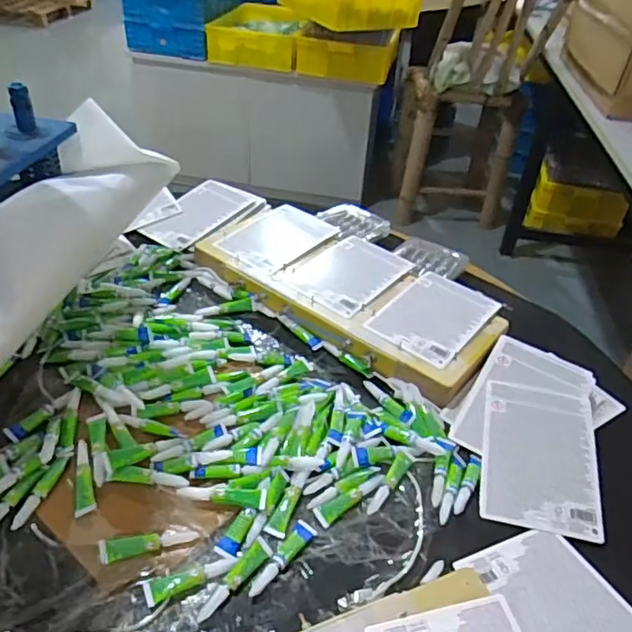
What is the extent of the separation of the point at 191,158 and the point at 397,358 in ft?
7.242

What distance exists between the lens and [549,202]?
2.519 m

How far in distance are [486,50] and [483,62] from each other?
0.132 feet

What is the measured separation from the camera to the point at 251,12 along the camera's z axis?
2560mm

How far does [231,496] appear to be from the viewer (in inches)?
21.06

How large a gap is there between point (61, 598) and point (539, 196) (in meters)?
2.498

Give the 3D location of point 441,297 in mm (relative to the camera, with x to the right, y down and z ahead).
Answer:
(168, -25, 776)

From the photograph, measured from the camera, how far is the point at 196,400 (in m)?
0.630

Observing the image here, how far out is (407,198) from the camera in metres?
2.539

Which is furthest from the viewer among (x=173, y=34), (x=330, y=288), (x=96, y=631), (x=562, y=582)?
(x=173, y=34)

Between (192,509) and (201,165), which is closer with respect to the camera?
(192,509)

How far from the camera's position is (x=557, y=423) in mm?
638

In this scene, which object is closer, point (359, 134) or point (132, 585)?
point (132, 585)

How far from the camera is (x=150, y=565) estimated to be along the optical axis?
49.7 centimetres

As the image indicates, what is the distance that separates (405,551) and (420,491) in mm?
68

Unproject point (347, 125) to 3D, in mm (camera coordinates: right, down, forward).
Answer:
(132, -798, 2437)

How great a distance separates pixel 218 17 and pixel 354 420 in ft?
7.835

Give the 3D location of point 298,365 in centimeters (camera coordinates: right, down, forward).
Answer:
(-2.1, 6.0, 70.1)

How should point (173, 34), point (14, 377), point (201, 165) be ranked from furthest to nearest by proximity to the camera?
point (201, 165)
point (173, 34)
point (14, 377)

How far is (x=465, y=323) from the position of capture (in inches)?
28.93

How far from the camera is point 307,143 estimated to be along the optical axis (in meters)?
2.522

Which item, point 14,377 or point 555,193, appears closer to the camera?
point 14,377

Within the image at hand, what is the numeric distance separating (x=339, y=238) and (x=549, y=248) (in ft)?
6.516
